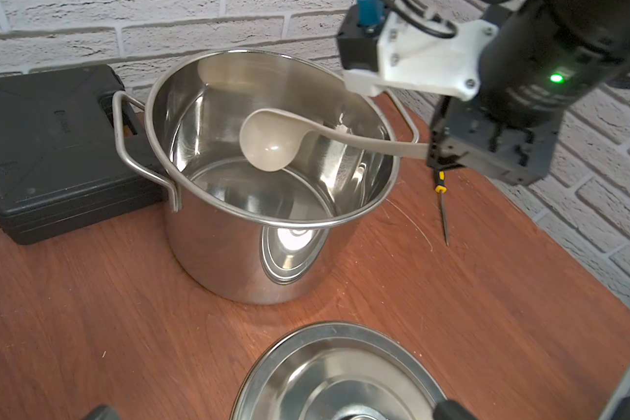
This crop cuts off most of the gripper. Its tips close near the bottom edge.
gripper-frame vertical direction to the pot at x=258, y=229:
down
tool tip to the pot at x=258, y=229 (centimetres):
19.4
